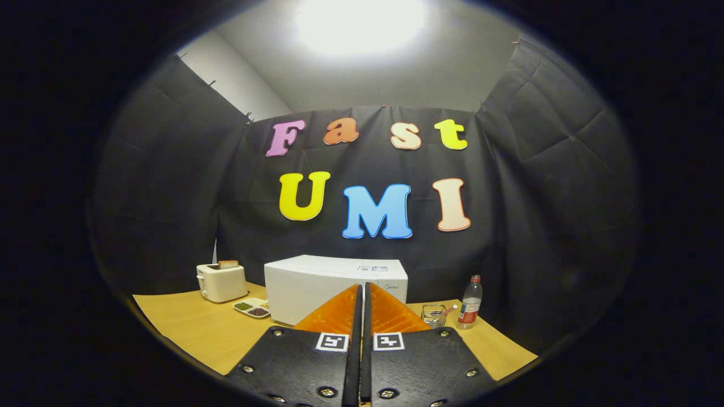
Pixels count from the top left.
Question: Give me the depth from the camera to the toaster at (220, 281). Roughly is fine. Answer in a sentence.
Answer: The z-distance from the camera to the toaster at (220, 281) is 0.49 meters.

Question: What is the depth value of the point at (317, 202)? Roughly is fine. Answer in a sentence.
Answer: The point at (317, 202) appears at a camera distance of 0.94 meters.

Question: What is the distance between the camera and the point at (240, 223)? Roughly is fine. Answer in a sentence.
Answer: The camera sees the point at (240, 223) at a depth of 0.91 meters.

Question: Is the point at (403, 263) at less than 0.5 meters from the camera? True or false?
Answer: False

